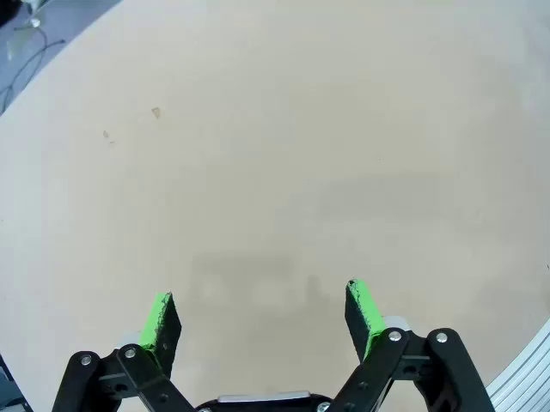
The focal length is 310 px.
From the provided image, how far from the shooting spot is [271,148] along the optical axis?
25.5cm

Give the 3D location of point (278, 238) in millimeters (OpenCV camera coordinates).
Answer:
(3, 22, 247)

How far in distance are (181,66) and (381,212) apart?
22.9 centimetres

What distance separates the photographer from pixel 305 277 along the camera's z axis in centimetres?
24.2

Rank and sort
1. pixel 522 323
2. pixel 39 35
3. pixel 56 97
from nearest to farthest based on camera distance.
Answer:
1. pixel 522 323
2. pixel 56 97
3. pixel 39 35

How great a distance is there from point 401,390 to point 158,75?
14.51 inches

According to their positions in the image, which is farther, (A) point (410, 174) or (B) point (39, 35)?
(B) point (39, 35)

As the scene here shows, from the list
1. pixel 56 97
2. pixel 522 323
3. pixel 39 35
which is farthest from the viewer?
pixel 39 35

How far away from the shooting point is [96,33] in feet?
0.958

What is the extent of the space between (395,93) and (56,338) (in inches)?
16.36

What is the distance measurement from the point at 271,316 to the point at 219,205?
100 mm

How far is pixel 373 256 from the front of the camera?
9.38 inches

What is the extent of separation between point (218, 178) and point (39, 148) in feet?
0.753

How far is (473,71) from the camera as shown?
0.803 ft

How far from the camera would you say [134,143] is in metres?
0.268

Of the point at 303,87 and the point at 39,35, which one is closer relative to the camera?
the point at 303,87

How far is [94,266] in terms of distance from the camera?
25.8 cm

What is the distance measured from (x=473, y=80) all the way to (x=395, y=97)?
0.093m

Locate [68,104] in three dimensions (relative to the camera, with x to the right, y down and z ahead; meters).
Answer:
(-0.233, -0.120, 0.283)

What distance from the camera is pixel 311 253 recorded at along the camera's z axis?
24.3 cm

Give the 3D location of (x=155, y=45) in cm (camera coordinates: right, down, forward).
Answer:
(-12.6, -17.3, 28.0)

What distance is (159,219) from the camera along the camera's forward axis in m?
0.258
